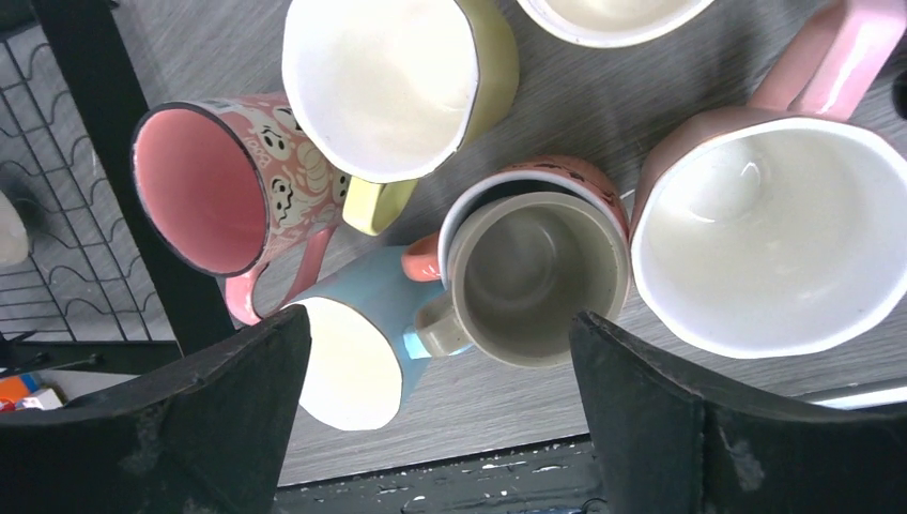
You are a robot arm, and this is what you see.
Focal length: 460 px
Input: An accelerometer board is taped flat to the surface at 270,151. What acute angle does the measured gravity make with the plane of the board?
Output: 1°.
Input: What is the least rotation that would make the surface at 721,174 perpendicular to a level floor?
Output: 72°.
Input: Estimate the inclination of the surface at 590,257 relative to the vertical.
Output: 45°.
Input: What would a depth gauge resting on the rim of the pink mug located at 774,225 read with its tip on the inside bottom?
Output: 4.2 inches.
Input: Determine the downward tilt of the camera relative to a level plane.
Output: 60°.
